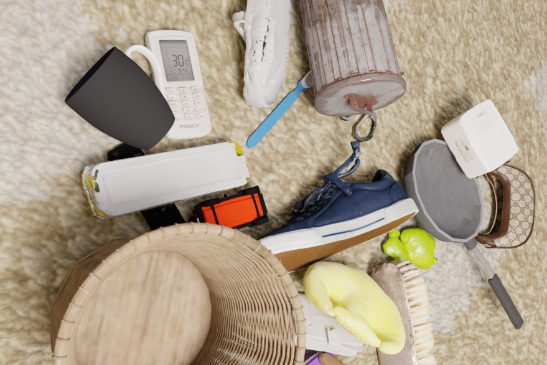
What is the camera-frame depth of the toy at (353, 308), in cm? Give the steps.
Edge pixels: (308, 267), (405, 341)
Physical span parallel to the image plane ~ 16.7 cm
Apparent span = sqrt((405 - 308)**2 + (341 - 267)**2) = 122 px
Focal length ~ 570 px
Depth = focal length * physical span / apparent span = 570 * 16.7 / 122 = 78.0 cm
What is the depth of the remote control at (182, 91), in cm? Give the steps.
Edge pixels: (167, 29), (193, 138)
Physical span parallel to the image plane ~ 14.1 cm
Apparent span = sqrt((193 - 167)**2 + (138 - 29)**2) = 112 px
Depth = focal length * physical span / apparent span = 570 * 14.1 / 112 = 71.8 cm
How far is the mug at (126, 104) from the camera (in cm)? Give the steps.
Edge pixels: (87, 71), (164, 136)
Physical span parallel to the image plane ~ 11.7 cm
Apparent span = sqrt((164 - 87)**2 + (136 - 71)**2) = 101 px
Depth = focal length * physical span / apparent span = 570 * 11.7 / 101 = 66.0 cm
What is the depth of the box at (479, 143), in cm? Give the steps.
Edge pixels: (463, 112), (496, 169)
Physical span parallel to the image plane ~ 11.3 cm
Apparent span = sqrt((496 - 463)**2 + (169 - 112)**2) = 66 px
Depth = focal length * physical span / apparent span = 570 * 11.3 / 66 = 97.6 cm
